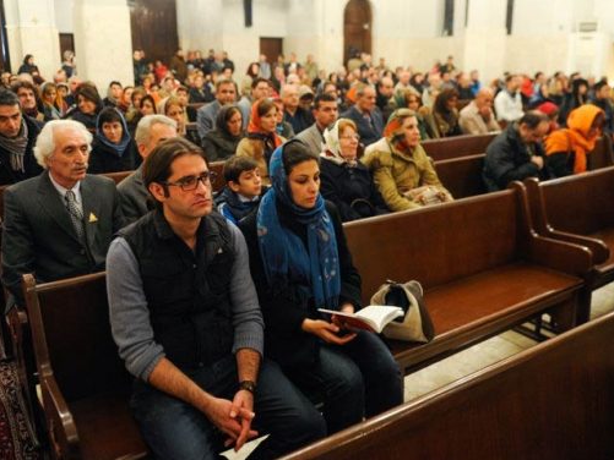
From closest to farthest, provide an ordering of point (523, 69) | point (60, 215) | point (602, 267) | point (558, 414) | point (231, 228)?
point (558, 414) → point (231, 228) → point (60, 215) → point (602, 267) → point (523, 69)

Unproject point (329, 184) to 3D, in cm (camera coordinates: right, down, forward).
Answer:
(14, -29, 391)

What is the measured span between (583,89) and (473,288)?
6.87m

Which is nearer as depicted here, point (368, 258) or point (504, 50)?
point (368, 258)

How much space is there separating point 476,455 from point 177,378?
0.93m

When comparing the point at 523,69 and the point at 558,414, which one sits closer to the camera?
the point at 558,414

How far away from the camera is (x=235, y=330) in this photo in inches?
87.7

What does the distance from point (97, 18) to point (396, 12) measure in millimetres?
12294

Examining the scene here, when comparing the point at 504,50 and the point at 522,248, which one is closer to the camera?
the point at 522,248

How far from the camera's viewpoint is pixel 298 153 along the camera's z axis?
7.77 ft

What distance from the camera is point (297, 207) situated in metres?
2.39

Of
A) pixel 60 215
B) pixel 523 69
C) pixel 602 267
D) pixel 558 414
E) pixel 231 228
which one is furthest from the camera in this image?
pixel 523 69

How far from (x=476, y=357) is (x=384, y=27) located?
55.1 ft

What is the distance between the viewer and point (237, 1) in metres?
18.1

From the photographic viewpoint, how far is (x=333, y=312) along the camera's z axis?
2186 mm

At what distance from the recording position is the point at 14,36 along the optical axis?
13901mm

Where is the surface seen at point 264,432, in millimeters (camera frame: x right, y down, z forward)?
(-142, 675, 2100)

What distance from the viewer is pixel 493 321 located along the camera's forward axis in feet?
9.66

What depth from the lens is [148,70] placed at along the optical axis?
51.2ft

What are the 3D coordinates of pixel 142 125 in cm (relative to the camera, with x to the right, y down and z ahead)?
(-94, -60, 364)

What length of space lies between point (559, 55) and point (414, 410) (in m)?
15.7

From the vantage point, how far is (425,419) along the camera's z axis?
4.84 feet

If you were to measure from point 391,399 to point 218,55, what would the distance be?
15.4 m
